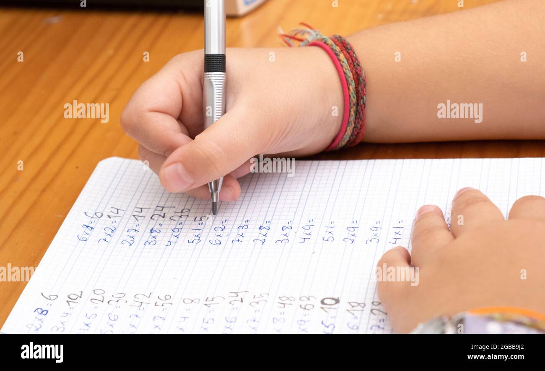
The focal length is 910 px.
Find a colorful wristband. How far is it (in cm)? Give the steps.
Position in the image: (346, 79)
Edges: (304, 23), (361, 140)
Apparent span = sqrt((361 - 304)**2 + (140 - 23)**2) = 130 px
Physical span ~ 5.5 cm
Distance from the camera = focal length * physical span / apparent span = 910 * 5.5 / 130 = 38.5 cm
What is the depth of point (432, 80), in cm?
38.5
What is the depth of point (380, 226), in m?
0.344
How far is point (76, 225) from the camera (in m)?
0.363
